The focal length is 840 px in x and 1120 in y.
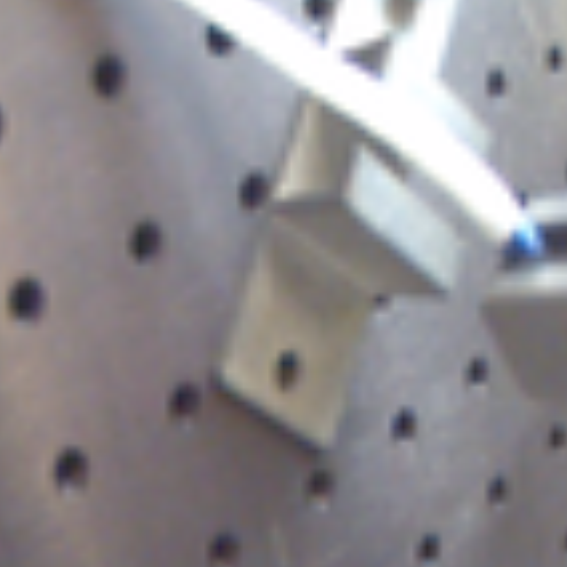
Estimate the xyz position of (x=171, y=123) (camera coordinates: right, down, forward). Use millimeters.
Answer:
(-21, -23, 158)

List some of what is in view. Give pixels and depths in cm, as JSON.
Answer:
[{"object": "metal clip", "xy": [323, 235], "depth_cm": 16.4}]

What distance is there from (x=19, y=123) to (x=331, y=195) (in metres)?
0.06

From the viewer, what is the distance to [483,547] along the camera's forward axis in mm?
202

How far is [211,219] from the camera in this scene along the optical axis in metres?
0.16

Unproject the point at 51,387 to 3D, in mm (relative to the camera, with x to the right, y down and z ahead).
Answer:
(-41, 14, 146)

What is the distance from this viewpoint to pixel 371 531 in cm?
18.3

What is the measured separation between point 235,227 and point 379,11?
0.05m

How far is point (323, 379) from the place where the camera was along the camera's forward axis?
0.17m

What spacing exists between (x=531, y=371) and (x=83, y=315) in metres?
0.08

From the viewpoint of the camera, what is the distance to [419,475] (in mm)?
190

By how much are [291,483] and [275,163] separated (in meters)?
0.05

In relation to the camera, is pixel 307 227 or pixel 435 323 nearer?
pixel 307 227

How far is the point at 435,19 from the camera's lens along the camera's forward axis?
0.614 feet

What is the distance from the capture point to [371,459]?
183 millimetres

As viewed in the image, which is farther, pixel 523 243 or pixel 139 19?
pixel 139 19

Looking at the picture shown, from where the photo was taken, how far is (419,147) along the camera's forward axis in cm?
13.8

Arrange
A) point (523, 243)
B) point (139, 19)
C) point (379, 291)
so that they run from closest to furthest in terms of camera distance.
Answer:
point (523, 243) → point (139, 19) → point (379, 291)
